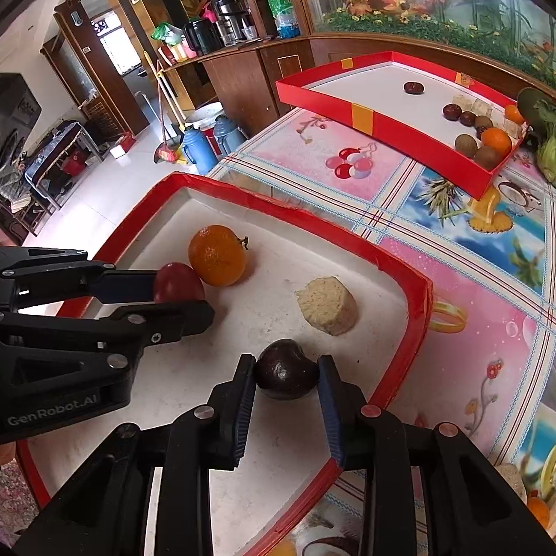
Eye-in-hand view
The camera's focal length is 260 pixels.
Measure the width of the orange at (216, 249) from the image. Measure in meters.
0.033 m
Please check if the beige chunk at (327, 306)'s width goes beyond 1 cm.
yep
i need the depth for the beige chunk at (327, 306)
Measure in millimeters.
121 mm
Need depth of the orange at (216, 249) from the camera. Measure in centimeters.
13.4 cm
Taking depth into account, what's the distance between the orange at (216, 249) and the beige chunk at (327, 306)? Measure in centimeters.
6.4 cm
